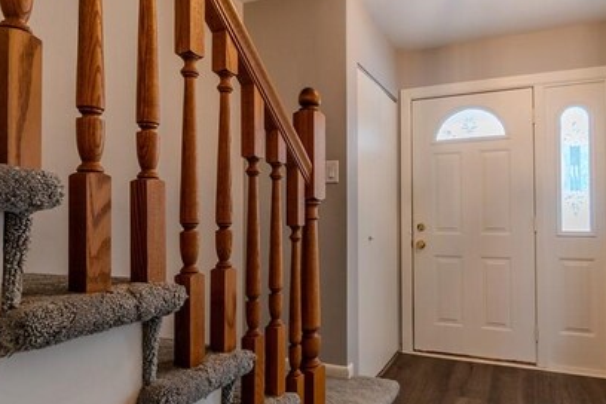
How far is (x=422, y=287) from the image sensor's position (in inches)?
120

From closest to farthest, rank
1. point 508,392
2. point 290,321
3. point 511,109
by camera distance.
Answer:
1. point 290,321
2. point 508,392
3. point 511,109

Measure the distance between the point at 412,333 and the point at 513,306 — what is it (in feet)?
2.56

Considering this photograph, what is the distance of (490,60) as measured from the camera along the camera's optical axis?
9.29 ft

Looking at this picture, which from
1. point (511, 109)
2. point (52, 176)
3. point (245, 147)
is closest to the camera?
point (52, 176)

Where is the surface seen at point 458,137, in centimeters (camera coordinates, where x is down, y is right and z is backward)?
(-49, 119, -295)

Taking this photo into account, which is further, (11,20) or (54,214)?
(54,214)

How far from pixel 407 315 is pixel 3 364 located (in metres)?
2.86

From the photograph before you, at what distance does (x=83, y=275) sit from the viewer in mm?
690

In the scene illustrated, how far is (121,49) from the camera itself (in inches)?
72.6

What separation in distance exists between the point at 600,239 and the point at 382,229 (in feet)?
4.80

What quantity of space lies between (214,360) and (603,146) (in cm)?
279

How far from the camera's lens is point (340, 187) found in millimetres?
2298

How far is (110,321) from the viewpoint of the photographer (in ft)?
2.17

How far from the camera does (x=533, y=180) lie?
2.68 metres

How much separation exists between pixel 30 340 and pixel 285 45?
2.25m

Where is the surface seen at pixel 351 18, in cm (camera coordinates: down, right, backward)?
(-107, 30, -238)

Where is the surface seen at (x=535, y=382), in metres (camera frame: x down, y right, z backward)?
(1.16, 1.49, -2.40)

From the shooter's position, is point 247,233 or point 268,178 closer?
point 247,233

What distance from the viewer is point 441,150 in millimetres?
3007

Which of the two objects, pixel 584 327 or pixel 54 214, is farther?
pixel 584 327

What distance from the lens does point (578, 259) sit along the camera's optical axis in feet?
8.30

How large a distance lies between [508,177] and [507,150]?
19 cm
